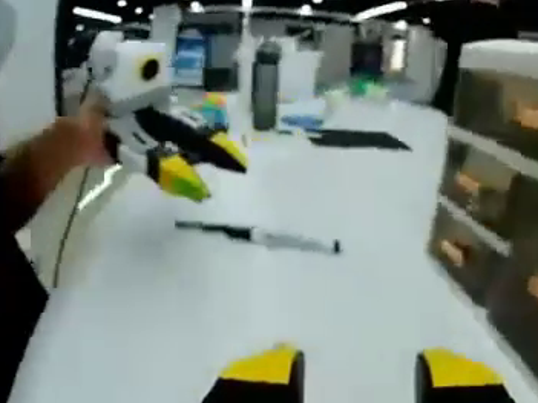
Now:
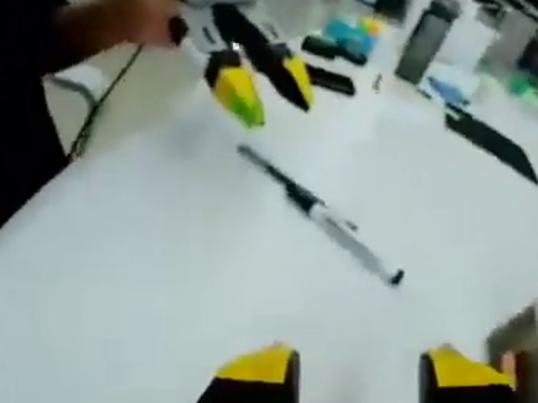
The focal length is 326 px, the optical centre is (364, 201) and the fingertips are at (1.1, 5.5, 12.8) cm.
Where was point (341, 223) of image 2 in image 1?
[276, 232]
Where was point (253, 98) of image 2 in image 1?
[195, 177]
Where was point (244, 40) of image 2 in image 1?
[169, 133]
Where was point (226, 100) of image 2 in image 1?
[172, 187]
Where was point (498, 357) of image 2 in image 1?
[441, 252]
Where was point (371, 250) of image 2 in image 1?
[307, 238]
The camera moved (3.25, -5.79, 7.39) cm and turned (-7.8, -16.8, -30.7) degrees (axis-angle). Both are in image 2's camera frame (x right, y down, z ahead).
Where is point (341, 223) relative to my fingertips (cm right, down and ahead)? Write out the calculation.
Match in image 1: (276, 232)
Lens distortion: small
Corrected for the turn = (276, 232) rotated by (7.8, 16.8, 30.7) degrees = (377, 166)
Shift in y = 166 - 223 = -57 px
Pixels from centre = 166 - 201 = -35 px
Depth = (focal length * move down - pixels from centre * move ahead) / shift = (326 * (-5.79) - (-35) * 7.39) / (-57) = (-1887.54 - (-258.65)) / (-57) = -1628.89 / (-57) = 28.6 cm
Right of the camera = (x - centre x) * depth / focal length = (341 - 364) * 28.6 / 326 = -2.0 cm
Down from the camera = (y - centre y) * depth / focal length = (223 - 201) * 28.6 / 326 = 1.9 cm
Offset = (right, down, depth) - fingertips = (-2.0, 1.9, 28.6) - (1.1, 5.5, 12.8) = (-3.1, -3.6, 15.8) cm
Between the fingers? no
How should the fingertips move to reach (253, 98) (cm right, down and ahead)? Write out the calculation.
Match in image 1: (195, 177)
Lens distortion: too large to triangulate
Depth by eye ~ 21.0 cm
Right of the camera ~ -7.8 cm
Down from the camera ~ -7.2 cm
Offset = (right, down, depth) - fingertips = (-7.8, -7.2, 21.0) - (1.1, 5.5, 12.8) = (-8.9, -12.7, 8.2) cm
Between the fingers? no
